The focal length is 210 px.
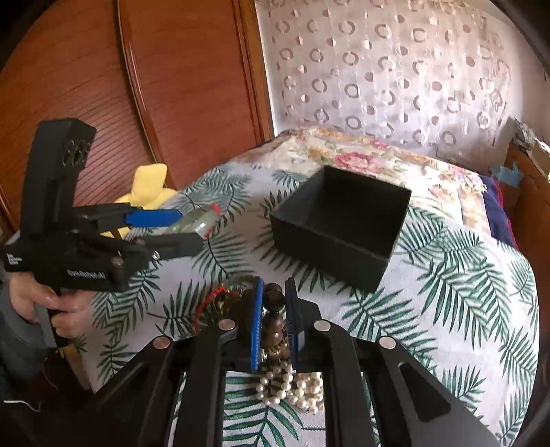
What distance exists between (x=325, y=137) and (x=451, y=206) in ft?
2.799

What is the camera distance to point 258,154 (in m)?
1.057

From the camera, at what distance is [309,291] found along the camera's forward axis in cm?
21.1

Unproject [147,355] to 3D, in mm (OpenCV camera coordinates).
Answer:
(-45, 44, 56)

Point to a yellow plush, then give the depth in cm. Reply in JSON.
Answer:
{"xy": [148, 189], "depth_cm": 56.6}

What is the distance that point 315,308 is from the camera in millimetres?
93

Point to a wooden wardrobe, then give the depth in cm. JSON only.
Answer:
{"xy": [138, 86], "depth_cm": 56.4}

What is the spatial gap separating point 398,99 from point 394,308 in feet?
6.356

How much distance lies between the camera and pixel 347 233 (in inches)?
9.91

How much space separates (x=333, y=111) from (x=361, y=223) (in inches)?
77.28

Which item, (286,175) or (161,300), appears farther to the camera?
(286,175)

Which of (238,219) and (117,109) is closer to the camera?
(238,219)

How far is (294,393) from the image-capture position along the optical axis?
132 millimetres

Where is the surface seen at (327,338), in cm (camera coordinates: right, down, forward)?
(2.1, 4.1, 7.2)

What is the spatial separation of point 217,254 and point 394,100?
6.434 ft

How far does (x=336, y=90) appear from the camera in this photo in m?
1.602

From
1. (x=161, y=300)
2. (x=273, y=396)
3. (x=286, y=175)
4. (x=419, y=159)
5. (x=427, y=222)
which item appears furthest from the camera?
(x=419, y=159)

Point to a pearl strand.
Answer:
(296, 389)

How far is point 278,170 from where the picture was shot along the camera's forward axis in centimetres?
40.5

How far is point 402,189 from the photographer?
0.222 meters
